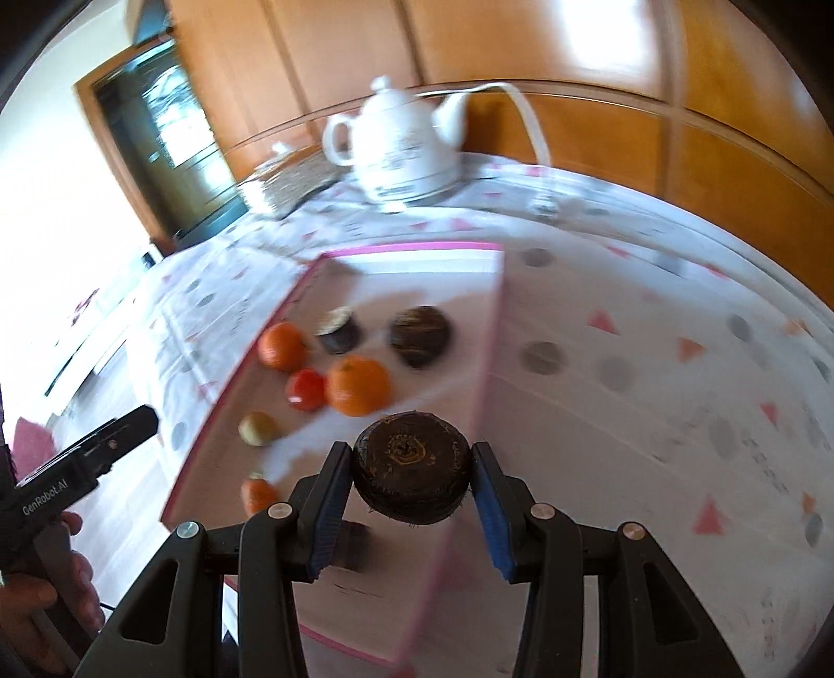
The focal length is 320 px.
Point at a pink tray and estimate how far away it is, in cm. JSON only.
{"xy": [369, 615], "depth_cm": 12.9}
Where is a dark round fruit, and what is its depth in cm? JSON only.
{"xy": [412, 460], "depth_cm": 10.5}
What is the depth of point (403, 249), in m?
0.288
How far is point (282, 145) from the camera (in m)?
0.500
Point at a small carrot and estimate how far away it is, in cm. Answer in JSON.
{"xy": [259, 495], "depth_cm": 16.8}
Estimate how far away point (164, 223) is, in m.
2.791
